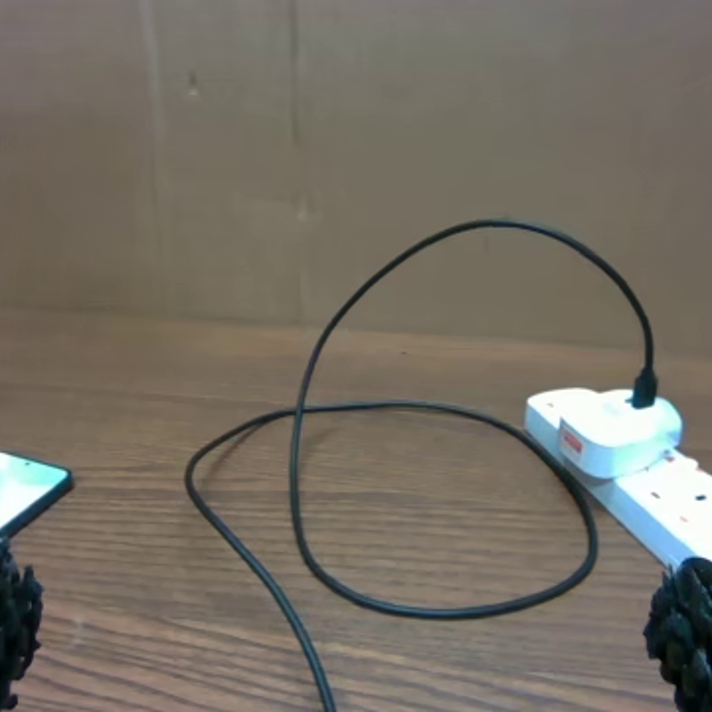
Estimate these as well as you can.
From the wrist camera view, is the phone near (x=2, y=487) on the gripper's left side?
Yes
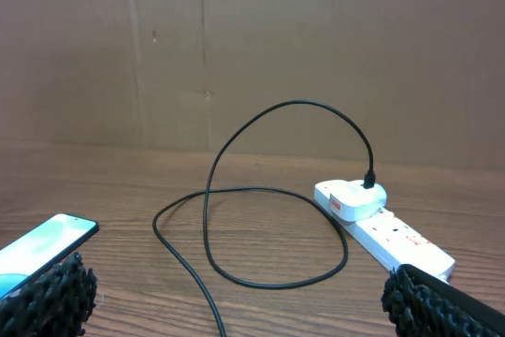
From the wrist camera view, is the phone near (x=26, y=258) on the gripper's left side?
Yes
